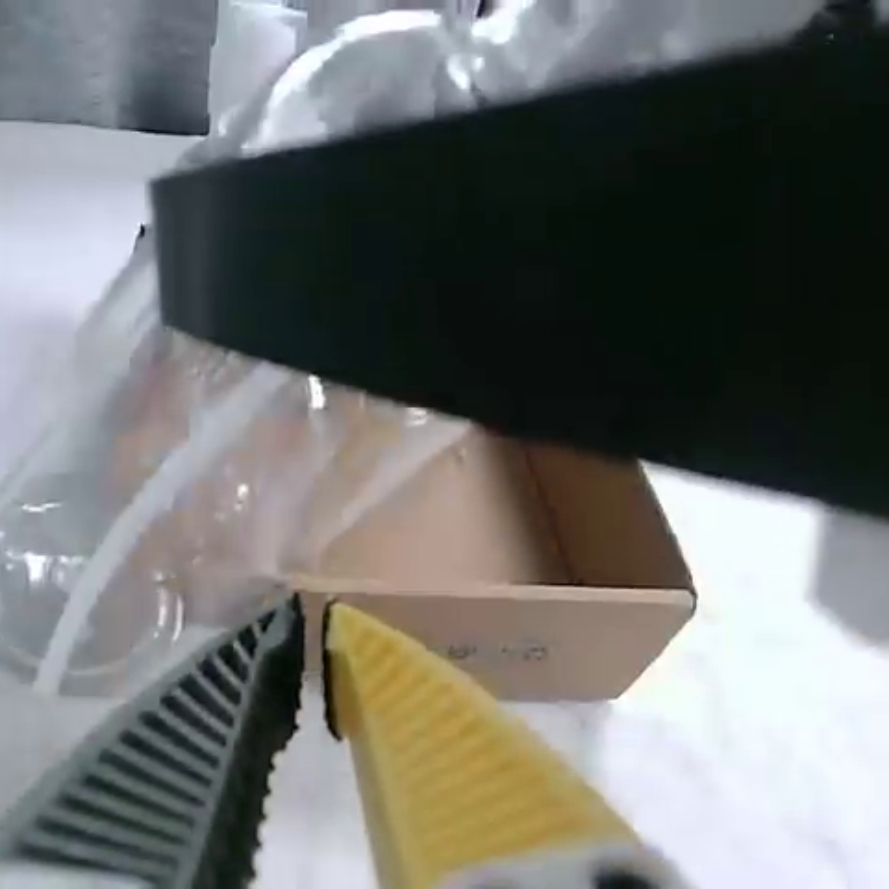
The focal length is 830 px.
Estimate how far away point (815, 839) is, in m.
0.236
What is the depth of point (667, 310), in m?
0.059
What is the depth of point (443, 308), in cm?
7.0
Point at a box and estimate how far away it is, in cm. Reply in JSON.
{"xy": [528, 560], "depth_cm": 28.4}
